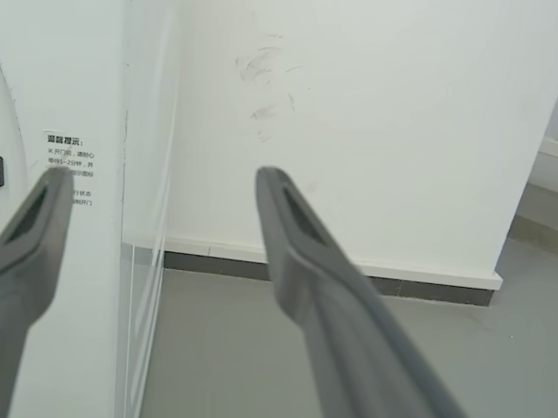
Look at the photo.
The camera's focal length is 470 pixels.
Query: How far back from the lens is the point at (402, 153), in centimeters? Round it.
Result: Roughly 97 cm.
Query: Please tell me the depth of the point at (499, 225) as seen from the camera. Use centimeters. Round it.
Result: 106 cm.
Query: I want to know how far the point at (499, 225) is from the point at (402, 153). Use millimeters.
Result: I'd say 253 mm.
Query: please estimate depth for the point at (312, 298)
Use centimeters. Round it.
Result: The point at (312, 298) sits about 9 cm away.
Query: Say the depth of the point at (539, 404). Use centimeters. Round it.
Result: 92 cm, roughly.
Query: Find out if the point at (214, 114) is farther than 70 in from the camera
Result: no
